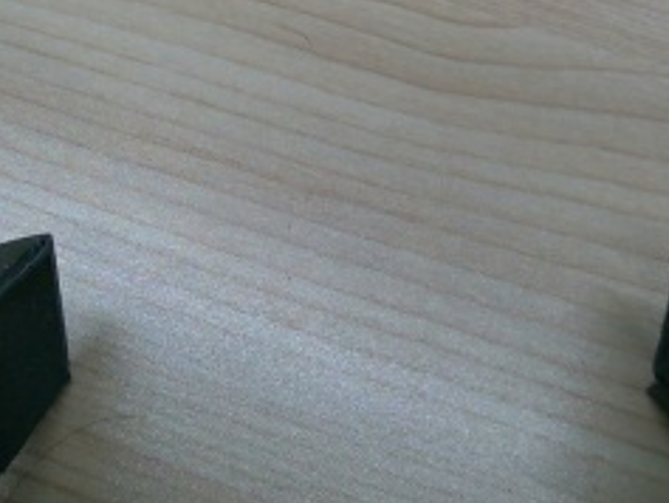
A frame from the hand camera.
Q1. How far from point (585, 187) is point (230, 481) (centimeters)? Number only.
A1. 7.9

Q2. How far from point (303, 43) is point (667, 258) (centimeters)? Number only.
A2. 7.9

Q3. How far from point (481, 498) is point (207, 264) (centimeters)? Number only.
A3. 5.6

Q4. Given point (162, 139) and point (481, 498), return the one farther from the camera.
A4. point (162, 139)

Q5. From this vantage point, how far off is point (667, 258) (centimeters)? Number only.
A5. 10.8

